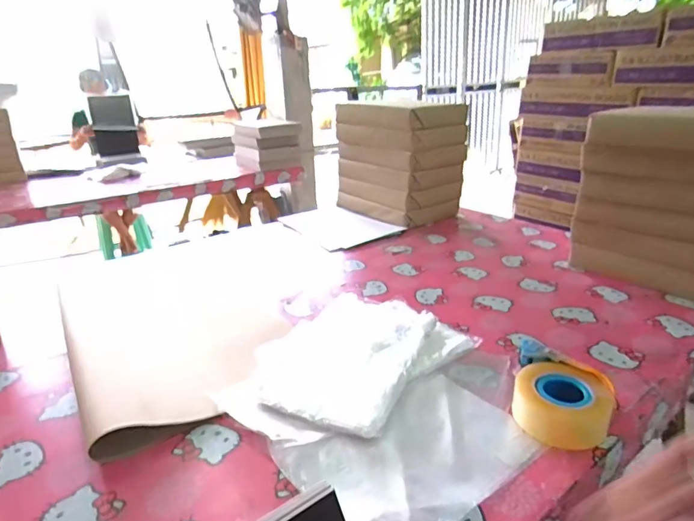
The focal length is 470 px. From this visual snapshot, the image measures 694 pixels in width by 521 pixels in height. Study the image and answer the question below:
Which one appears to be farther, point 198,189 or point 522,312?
point 198,189

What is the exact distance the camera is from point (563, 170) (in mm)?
2061

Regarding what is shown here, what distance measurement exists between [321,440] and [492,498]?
22.5 centimetres

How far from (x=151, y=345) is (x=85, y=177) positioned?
198.6 centimetres

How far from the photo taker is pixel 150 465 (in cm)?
61.7

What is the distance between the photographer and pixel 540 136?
2.085 metres

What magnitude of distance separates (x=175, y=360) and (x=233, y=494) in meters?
0.311

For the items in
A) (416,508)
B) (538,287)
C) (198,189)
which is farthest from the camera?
(198,189)

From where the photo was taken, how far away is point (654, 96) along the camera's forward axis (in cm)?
170.3

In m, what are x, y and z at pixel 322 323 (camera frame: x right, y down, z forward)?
(-0.049, 0.124, 0.925)

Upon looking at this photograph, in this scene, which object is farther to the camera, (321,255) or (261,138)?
(261,138)

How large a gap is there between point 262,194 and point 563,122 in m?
1.491

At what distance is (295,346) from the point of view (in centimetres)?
83.7

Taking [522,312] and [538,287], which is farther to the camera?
[538,287]

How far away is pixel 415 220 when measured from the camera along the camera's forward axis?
1465 millimetres

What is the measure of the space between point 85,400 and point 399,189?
3.364 feet

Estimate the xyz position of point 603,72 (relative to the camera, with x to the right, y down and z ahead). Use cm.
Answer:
(99.2, -72.7, 181.2)

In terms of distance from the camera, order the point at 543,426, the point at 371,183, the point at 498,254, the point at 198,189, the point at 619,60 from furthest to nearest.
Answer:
the point at 198,189, the point at 619,60, the point at 371,183, the point at 498,254, the point at 543,426

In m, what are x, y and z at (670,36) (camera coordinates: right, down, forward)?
(1.165, -0.805, 1.688)

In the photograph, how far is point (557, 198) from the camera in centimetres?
210.7

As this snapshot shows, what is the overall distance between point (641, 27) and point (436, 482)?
1960 mm

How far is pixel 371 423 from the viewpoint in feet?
2.135

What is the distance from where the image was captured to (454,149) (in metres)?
1.482
